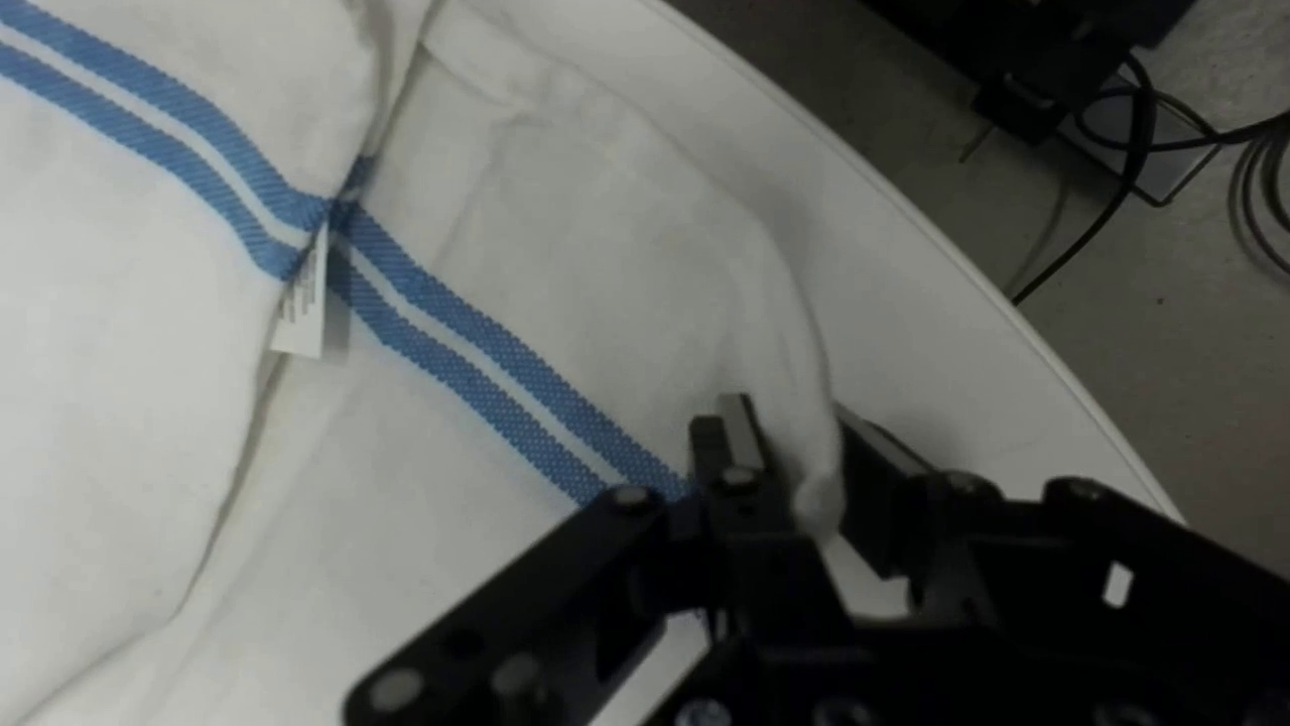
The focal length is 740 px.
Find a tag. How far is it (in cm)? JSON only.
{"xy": [306, 315], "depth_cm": 19.7}
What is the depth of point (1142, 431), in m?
0.88
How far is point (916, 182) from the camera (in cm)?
87.1
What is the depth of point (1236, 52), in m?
0.77
